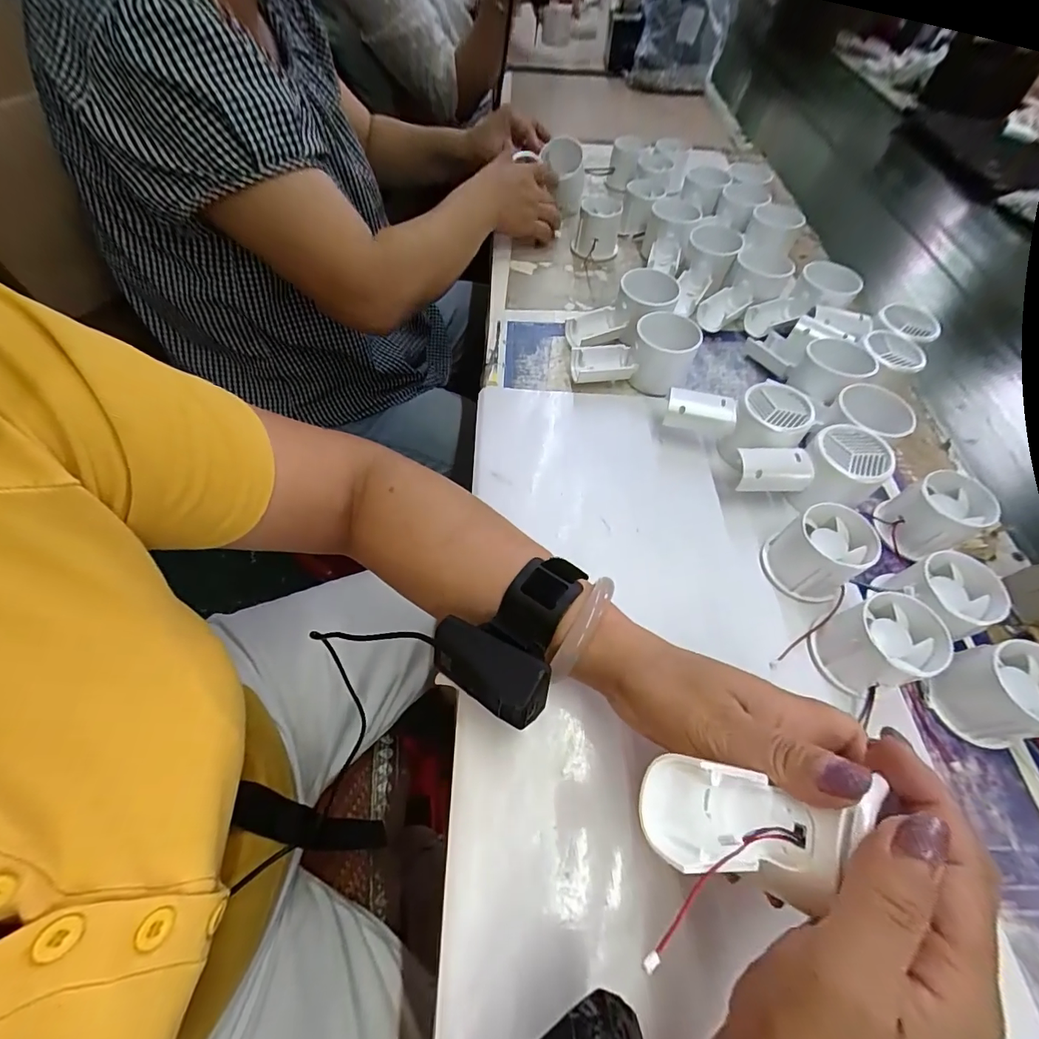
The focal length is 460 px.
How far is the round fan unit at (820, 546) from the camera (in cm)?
32.7
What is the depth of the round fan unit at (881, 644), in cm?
29.2
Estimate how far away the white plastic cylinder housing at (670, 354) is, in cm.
43.1
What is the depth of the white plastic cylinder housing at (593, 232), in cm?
55.4
